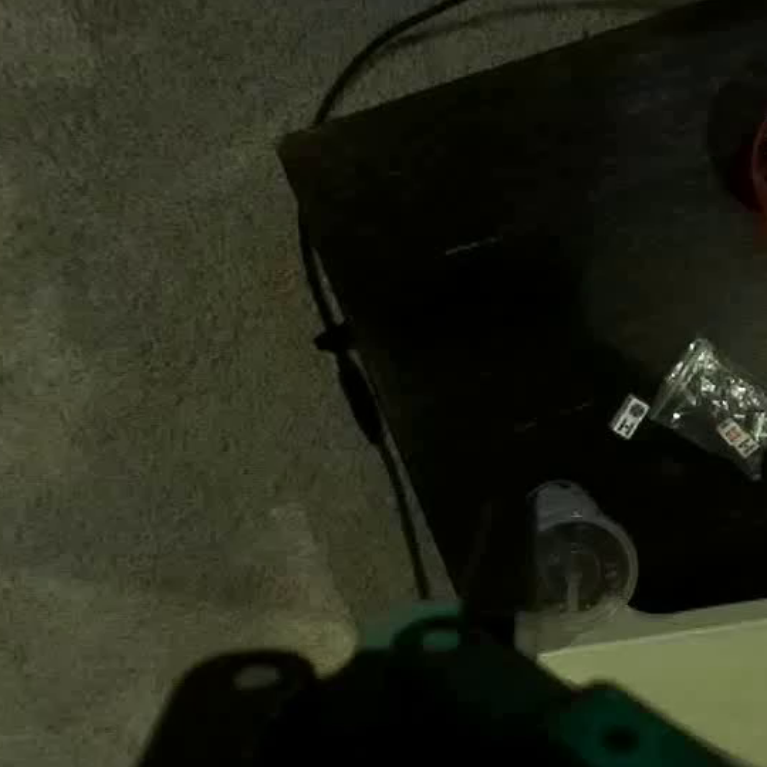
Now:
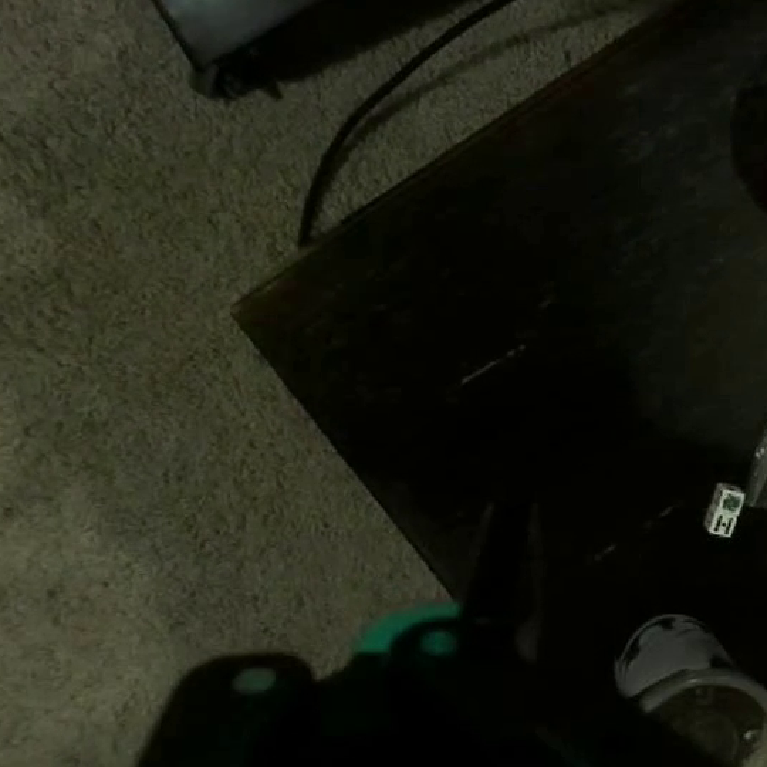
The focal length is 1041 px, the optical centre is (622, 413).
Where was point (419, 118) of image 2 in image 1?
[446, 50]
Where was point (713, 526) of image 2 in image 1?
[617, 426]
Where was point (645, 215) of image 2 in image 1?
[626, 159]
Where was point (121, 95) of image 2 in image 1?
out of view
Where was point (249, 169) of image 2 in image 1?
[285, 51]
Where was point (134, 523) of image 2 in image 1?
[94, 336]
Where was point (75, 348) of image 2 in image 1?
[86, 165]
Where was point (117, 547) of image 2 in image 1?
[72, 354]
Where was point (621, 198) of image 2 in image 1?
[611, 140]
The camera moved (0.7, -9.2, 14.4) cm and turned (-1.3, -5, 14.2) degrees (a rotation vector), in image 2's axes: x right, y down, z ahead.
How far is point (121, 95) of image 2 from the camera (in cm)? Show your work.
In image 1: out of view, so can't triangulate
Depth ≈ 99.4 cm
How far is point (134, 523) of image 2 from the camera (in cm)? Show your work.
In image 1: (94, 336)
Lens distortion: small
Without the rotation = (94, 336) rotated by (1.3, 5, -14.2) degrees = (197, 432)
Parallax in y = 432 - 523 = -91 px
Pixels from centre = 432 - 413 = 19 px
Depth = (focal length · move down - pixels from centre · move ahead) / parallax = (1041 · (-9.2) - 19 · 14.4) / (-91) = (-9577.2 - 273.6) / (-91) = -9850.8 / (-91) = 108.3 cm
